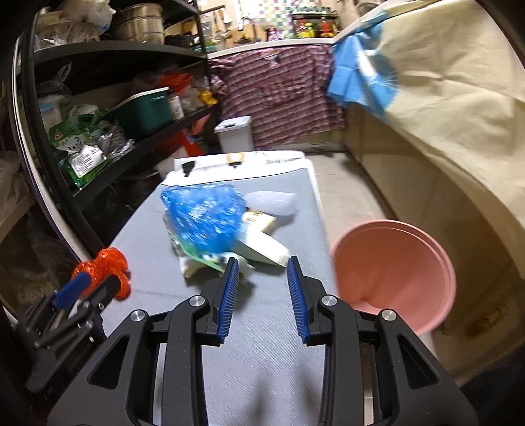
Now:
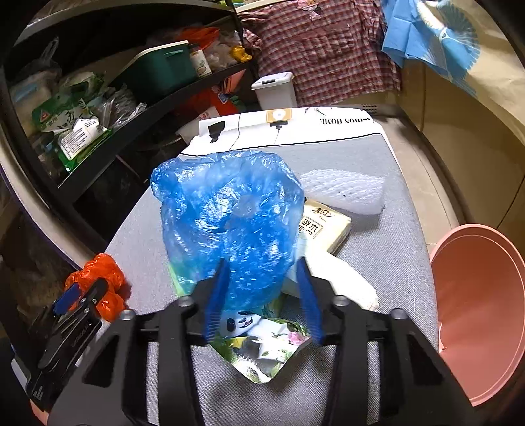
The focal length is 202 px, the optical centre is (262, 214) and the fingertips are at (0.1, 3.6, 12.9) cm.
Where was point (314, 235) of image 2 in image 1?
[251, 225]
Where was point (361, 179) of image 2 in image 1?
[279, 195]
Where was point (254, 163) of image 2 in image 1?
[219, 190]
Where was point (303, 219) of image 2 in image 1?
[246, 218]
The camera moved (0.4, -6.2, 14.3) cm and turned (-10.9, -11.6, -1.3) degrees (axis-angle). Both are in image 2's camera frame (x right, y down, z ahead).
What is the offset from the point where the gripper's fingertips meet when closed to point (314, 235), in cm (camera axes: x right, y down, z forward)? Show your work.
Same point in image 1: (251, 225)
Lens distortion: small
With the camera's turn undone = (251, 225) rotated by (10.9, 11.6, 1.3) degrees = (293, 186)
Disparity in y = 186 − 235 = -49 px
Pixels from centre = 186 − 214 = -28 px
Depth = (focal length × move down − pixels from centre × move ahead) ÷ disparity = (202 × (-6.2) − (-28) × 14.3) ÷ (-49) = (-1252.4 − (-400.4)) ÷ (-49) = -852 ÷ (-49) = 17.4 cm
Right of the camera = (x − centre x) × depth ÷ focal length = (314 − 262) × 17.4 ÷ 202 = 4.5 cm
Down from the camera = (y − centre y) × depth ÷ focal length = (235 − 214) × 17.4 ÷ 202 = 1.8 cm
Offset = (right, down, depth) − fingertips = (4.5, 1.8, 17.4) − (0.1, 3.6, 12.9) = (4.4, -1.8, 4.5) cm
Is that point where the fingertips would close? no
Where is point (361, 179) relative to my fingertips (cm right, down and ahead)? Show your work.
Same point in image 1: (279, 195)
Lens distortion: too large to triangulate
Depth ≈ 17.2 cm
Right of the camera ≈ 9.4 cm
Down from the camera ≈ -3.3 cm
Offset = (right, down, depth) − fingertips = (9.4, -3.3, 17.2) − (0.1, 3.6, 12.9) = (9.3, -6.9, 4.3) cm
Is that point where the fingertips would close? no
